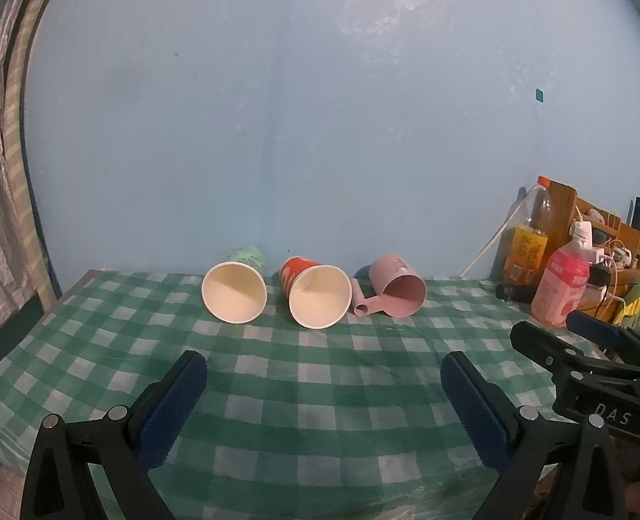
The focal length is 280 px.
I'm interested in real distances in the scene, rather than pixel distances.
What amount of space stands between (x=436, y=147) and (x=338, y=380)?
0.428 m

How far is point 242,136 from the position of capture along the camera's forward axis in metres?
0.412

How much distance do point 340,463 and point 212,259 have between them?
397 millimetres

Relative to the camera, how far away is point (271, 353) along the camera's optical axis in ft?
1.055

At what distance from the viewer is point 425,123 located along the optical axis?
0.440 metres

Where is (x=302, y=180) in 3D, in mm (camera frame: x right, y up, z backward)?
(-29, 131, -456)

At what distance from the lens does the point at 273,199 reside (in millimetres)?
461

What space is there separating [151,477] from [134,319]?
9.54 inches

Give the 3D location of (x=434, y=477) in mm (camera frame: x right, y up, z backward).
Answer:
(100, -189, -177)

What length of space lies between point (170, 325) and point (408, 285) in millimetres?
366

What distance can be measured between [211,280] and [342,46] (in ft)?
1.388

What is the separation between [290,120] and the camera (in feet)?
1.354

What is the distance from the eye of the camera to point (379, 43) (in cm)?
37.2

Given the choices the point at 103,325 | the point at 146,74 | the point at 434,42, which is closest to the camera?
the point at 103,325

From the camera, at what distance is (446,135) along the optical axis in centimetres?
45.4

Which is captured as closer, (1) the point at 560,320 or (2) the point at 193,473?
(2) the point at 193,473

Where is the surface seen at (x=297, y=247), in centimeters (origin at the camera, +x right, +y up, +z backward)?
(-4.0, 2.3, -50.0)

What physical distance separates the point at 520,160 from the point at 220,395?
70.6 centimetres

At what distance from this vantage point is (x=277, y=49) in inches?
14.13

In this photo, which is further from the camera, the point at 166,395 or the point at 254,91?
the point at 254,91

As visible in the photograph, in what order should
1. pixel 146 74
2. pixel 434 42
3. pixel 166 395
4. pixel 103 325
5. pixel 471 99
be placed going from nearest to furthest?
pixel 166 395
pixel 103 325
pixel 146 74
pixel 434 42
pixel 471 99

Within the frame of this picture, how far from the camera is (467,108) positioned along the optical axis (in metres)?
0.435

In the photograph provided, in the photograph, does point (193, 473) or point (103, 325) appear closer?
point (193, 473)
